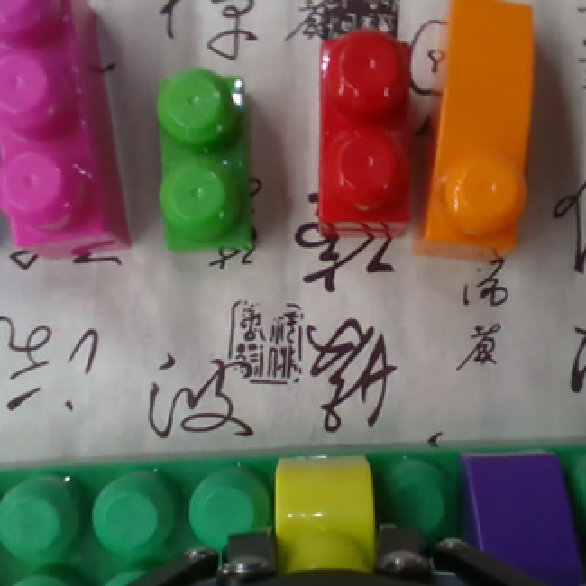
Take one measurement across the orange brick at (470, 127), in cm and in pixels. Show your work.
True size: about 3.1 cm
Endpoints: (439, 123), (528, 137)
Size in the image = sqrt((528 - 439)^2 + (137 - 123)^2) = 90 px
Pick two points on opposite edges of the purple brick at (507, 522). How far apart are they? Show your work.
True size: about 3.4 cm
Endpoints: (463, 524), (572, 521)
Size in the image = sqrt((572 - 463)^2 + (524 - 521)^2) = 109 px
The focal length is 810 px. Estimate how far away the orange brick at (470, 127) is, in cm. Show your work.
Depth = focal length * true size / size in the image = 810 * 3.1 / 90 = 27.9 cm
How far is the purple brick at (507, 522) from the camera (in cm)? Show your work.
Depth = focal length * true size / size in the image = 810 * 3.4 / 109 = 25.3 cm
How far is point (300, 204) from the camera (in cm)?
31.2
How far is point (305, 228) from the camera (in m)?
0.311
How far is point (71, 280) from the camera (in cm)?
30.6
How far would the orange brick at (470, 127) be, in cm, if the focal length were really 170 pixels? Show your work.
Depth = focal length * true size / size in the image = 170 * 3.1 / 90 = 5.9 cm
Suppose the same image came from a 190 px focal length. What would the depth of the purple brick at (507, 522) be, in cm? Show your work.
Depth = focal length * true size / size in the image = 190 * 3.4 / 109 = 5.9 cm
